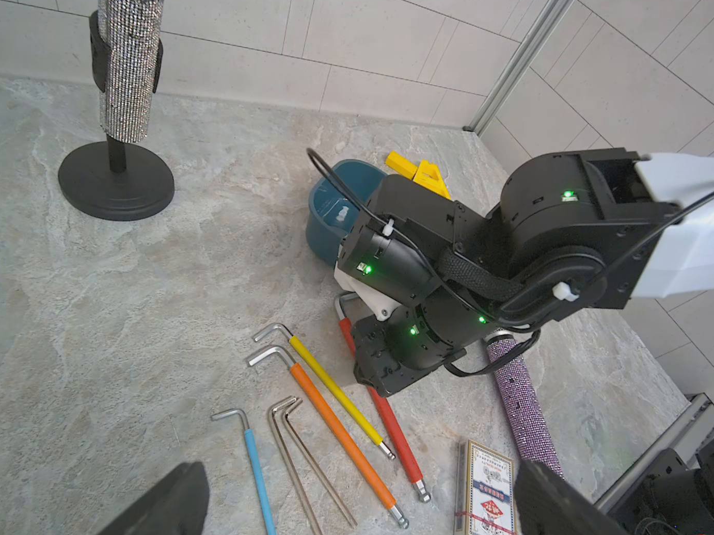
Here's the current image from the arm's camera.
1. The surface at (31,358) or the surface at (568,289), farther from camera? Return JSON.
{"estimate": "surface at (31,358)"}
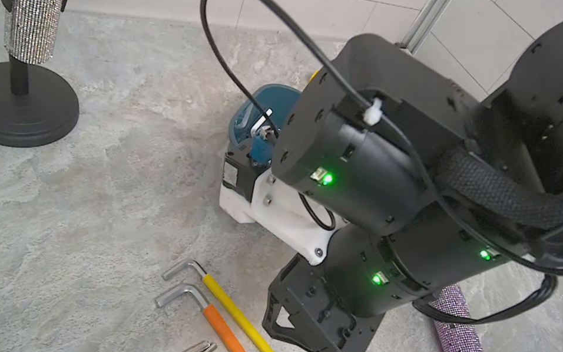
2. The surface at (472,139) or the surface at (132,26), farther from camera? Return JSON.
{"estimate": "surface at (132,26)"}
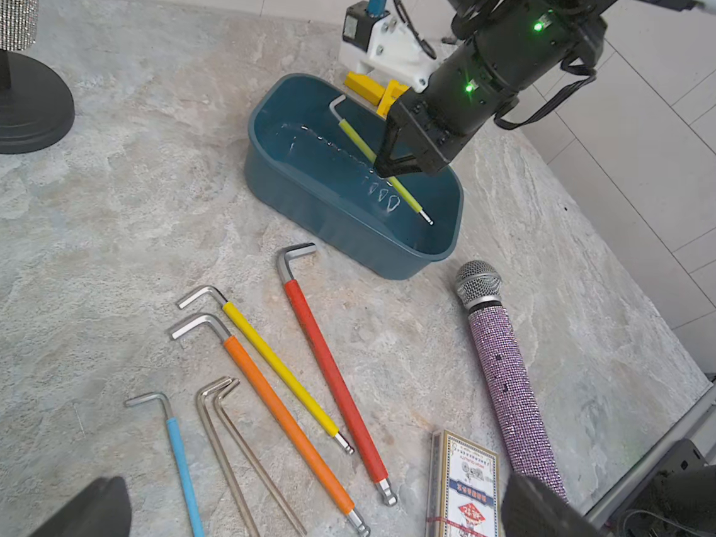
3. The surface at (704,331) or the surface at (403,488), farther from camera? Return JSON.
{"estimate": "surface at (704,331)"}
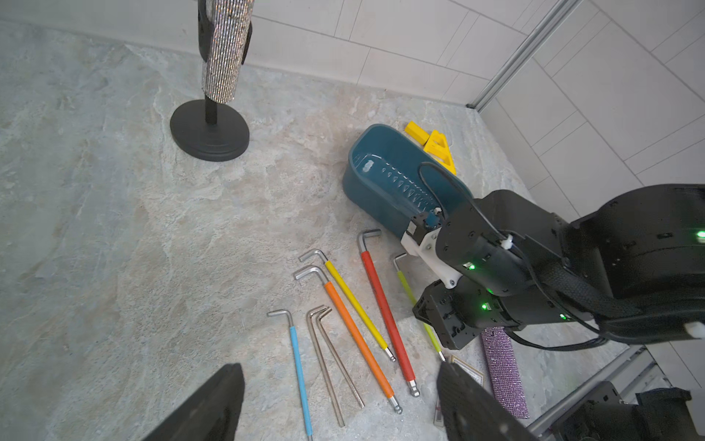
4. The surface at (114,309) or the surface at (570,21), farther from camera? Return JSON.
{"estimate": "surface at (570,21)"}
